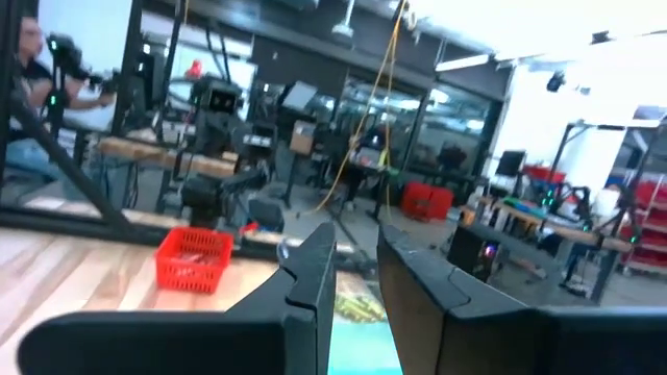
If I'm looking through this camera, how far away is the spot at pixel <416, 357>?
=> roughly 0.08 meters
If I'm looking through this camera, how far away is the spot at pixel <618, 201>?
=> roughly 3.02 meters
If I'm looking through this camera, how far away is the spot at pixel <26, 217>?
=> roughly 0.62 meters
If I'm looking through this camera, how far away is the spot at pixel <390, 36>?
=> roughly 4.70 meters
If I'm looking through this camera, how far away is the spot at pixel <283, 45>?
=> roughly 4.42 meters
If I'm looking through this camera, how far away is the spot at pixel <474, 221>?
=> roughly 3.76 meters
